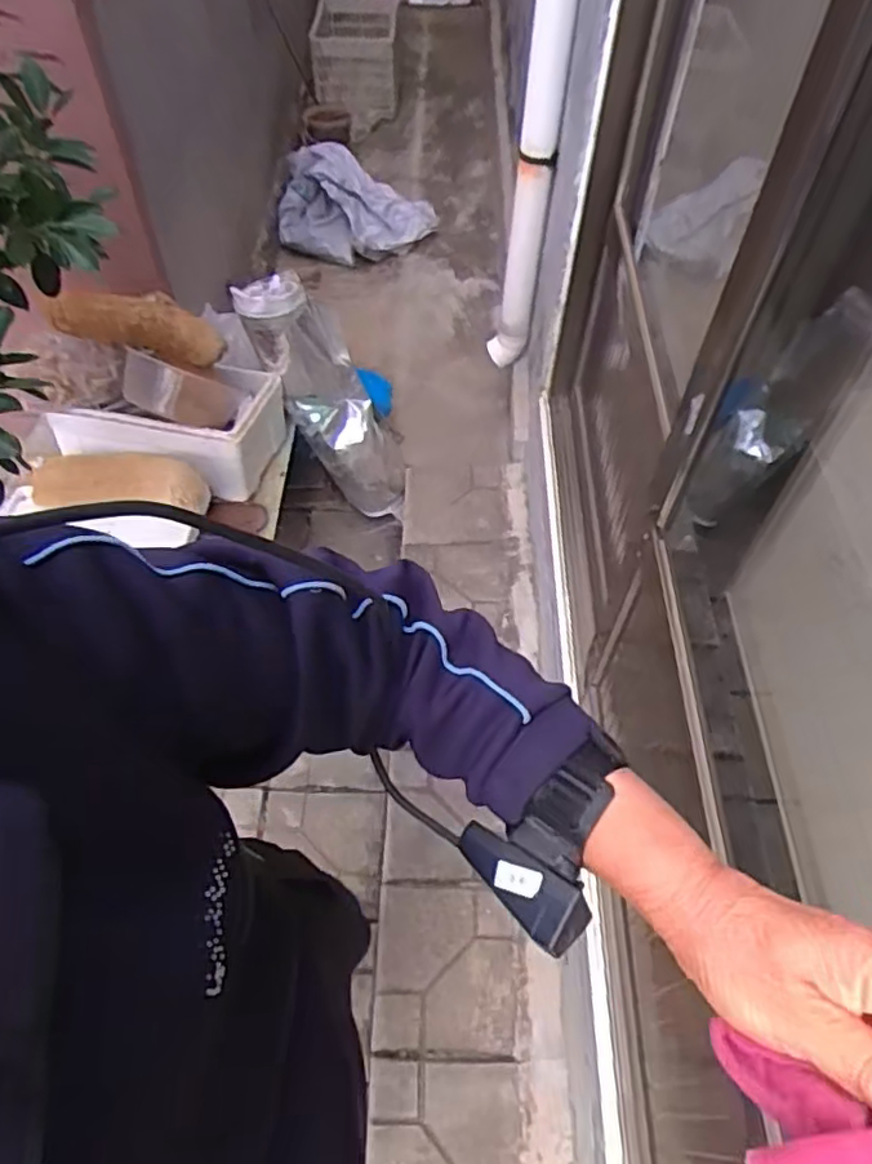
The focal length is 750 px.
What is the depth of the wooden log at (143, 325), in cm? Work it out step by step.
Endpoints: (43, 299), (222, 352)
True size ≈ 35.2 cm
Size in pixels = √((222 − 43)² + (352 − 299)²) = 187 px
Depth = focal length × true size / size in pixels = 750 × 35.2 / 187 = 141.2 cm
